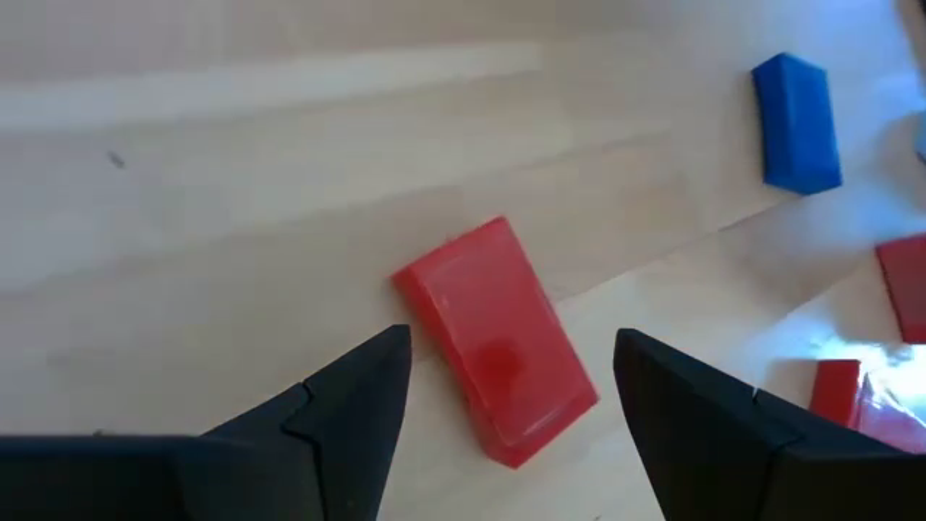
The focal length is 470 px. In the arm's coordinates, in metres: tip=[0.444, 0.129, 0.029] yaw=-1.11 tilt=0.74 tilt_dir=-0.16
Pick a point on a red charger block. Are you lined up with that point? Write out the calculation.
Red charger block: pixel (470, 288)
Where the gripper would land if lowered vertically: (475, 350)
Offset right in the picture ≈ 0.000 m
Offset up in the picture ≈ 0.017 m
Picture right, in the arm's axes = (cos(yaw), sin(yaw)) = (cos(-1.11), sin(-1.11)) = (0.445, -0.896)
Picture up, in the arm's axes = (-sin(yaw), cos(yaw)) = (0.896, 0.445)
Move = offset right × picture right + offset up × picture up = 0.000 × (0.445, -0.896) + 0.017 × (0.896, 0.445) = (0.015, 0.008) m
Target = tip + move = (0.444, 0.129) + (0.015, 0.008) = (0.459, 0.137) m
Distance to move = √(0.015² + 0.008²) = 0.017 m
Lined up (within 0.02 m)? 0.017 < 0.02, so yes
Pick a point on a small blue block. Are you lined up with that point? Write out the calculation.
Small blue block: pixel (792, 89)
Where the gripper would land if lowered vertically: (475, 350)
Offset right in the picture ≈ 0.164 m
Offset up in the picture ≈ 0.124 m
Picture right, in the arm's axes = (cos(yaw), sin(yaw)) = (cos(-1.11), sin(-1.11)) = (0.445, -0.896)
Picture up, in the arm's axes = (-sin(yaw), cos(yaw)) = (0.896, 0.445)
Move = offset right × picture right + offset up × picture up = 0.164 × (0.445, -0.896) + 0.124 × (0.896, 0.445) = (0.184, -0.092) m
Target = tip + move = (0.444, 0.129) + (0.184, -0.092) = (0.628, 0.037) m
Distance to move = √(0.184² + (-0.092)²) = 0.206 m
Lined up (within 0.02 m)? 0.206 ≥ 0.02, so no
